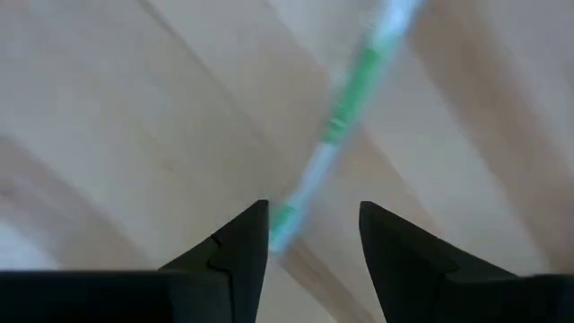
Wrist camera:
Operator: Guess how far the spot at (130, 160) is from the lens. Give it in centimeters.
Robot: Estimated at 14.9 cm.
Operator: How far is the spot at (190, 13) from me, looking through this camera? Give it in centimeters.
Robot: The camera is 13.4 cm from the spot at (190, 13).
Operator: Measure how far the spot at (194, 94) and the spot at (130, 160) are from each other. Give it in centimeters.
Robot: roughly 4.8 cm
